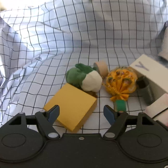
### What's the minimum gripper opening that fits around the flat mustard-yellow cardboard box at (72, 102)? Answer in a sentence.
The flat mustard-yellow cardboard box at (72, 102) is roughly 87 mm across.

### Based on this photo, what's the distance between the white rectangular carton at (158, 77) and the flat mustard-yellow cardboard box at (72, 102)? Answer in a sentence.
Measured point to point, the white rectangular carton at (158, 77) and the flat mustard-yellow cardboard box at (72, 102) are 209 mm apart.

